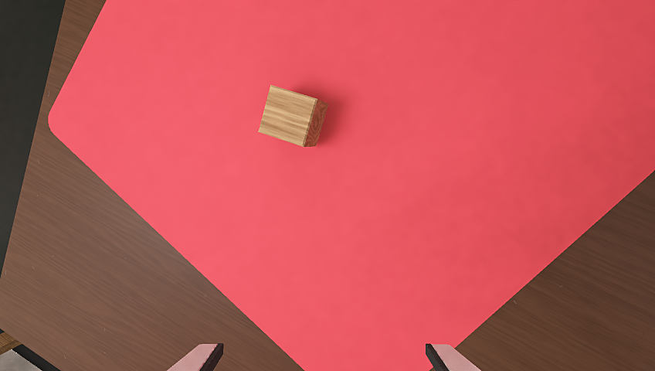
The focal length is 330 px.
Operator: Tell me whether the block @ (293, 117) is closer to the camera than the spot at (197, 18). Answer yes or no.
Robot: yes
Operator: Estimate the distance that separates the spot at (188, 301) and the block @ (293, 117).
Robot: roughly 175 mm
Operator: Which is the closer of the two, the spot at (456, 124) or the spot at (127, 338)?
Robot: the spot at (456, 124)
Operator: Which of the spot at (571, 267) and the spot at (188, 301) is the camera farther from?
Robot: the spot at (188, 301)
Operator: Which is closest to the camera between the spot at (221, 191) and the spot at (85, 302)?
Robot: the spot at (221, 191)
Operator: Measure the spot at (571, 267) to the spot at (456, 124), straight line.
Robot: roughly 109 mm
